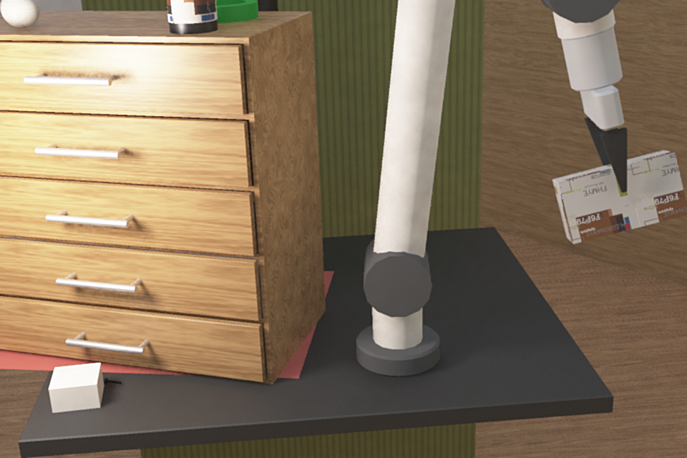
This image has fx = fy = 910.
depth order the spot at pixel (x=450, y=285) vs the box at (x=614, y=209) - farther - The spot at pixel (x=450, y=285).
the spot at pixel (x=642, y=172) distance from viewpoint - 1.31 m.
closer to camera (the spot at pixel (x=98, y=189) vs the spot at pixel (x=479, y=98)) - The spot at pixel (x=98, y=189).
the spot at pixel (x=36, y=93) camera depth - 1.32 m.
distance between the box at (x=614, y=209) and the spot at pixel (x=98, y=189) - 0.76 m.
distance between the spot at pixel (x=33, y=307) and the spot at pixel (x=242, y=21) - 0.57 m.
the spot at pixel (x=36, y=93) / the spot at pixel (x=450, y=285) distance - 0.82 m.
